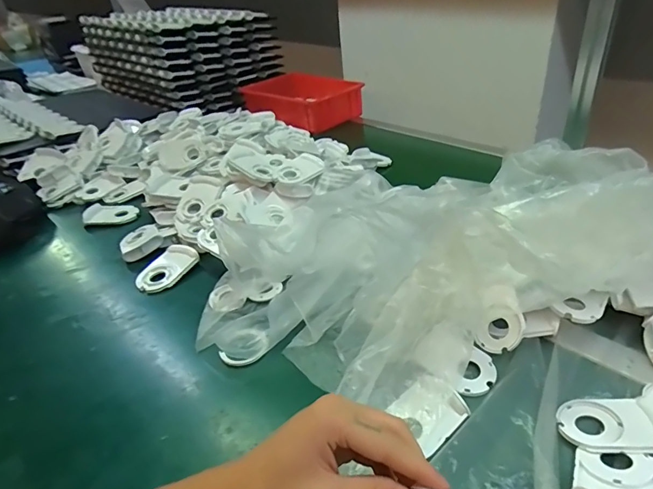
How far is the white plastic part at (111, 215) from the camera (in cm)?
75.0
